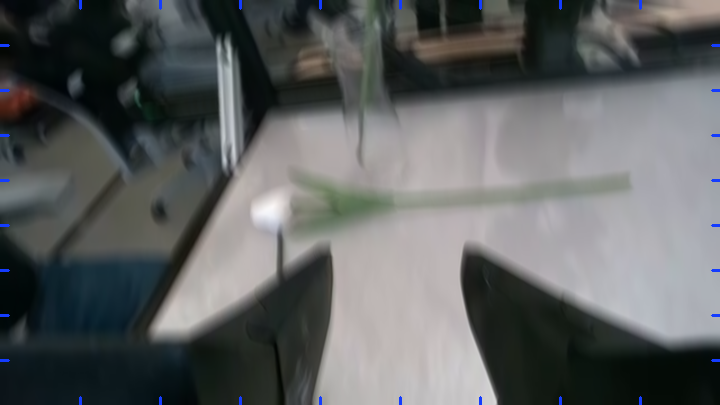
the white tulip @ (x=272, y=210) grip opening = 3 cm
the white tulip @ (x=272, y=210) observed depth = 33 cm
